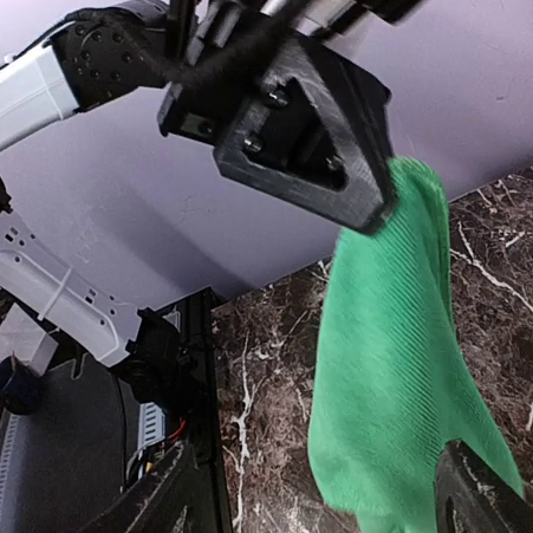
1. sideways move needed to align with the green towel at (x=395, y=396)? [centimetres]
Right 2.5 cm.
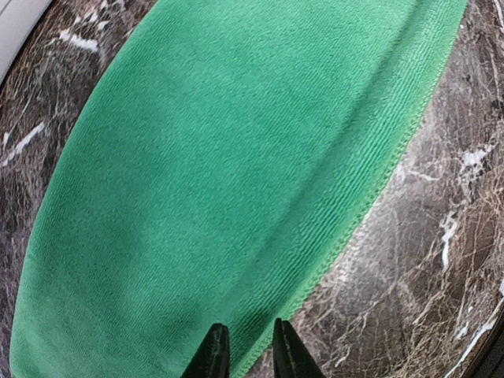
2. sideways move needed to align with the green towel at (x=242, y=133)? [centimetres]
Left 0.4 cm.
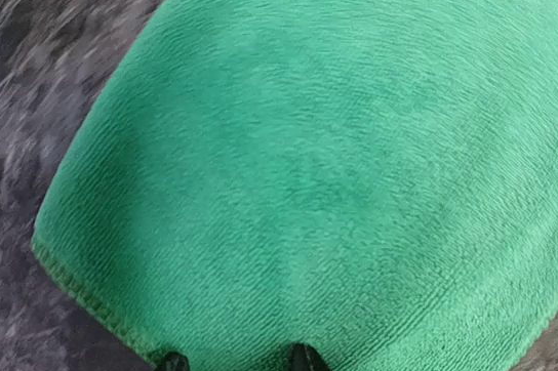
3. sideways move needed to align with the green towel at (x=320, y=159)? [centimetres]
Right 2.1 cm.
